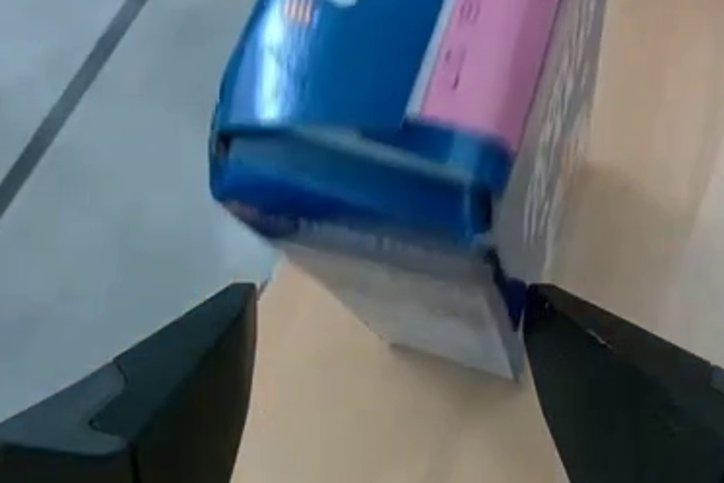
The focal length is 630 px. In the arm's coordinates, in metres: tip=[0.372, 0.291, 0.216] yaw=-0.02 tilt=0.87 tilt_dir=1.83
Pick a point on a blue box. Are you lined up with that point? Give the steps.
Blue box: pixel (416, 82)
Going straight down, the gripper lands at: (399, 314)
Error right in the image ≈ 0.015 m
Error up in the image ≈ 0.011 m
Image right, in the arm's axes = (cos(yaw), sin(yaw)) = (cos(-0.02), sin(-0.02)) = (1.000, -0.020)
Image up, in the arm's axes = (-sin(yaw), cos(yaw)) = (0.020, 1.000)
Move = error right × image right + error up × image up = 0.015 × (1.000, -0.020) + 0.011 × (0.020, 1.000) = (0.015, 0.011) m
New position = tip + move = (0.372, 0.291) + (0.015, 0.011) = (0.387, 0.302) m
Length of the move = √(0.015² + 0.011²) = 0.019 m
Lined up (within 0.02 m)? 0.019 < 0.02, so yes
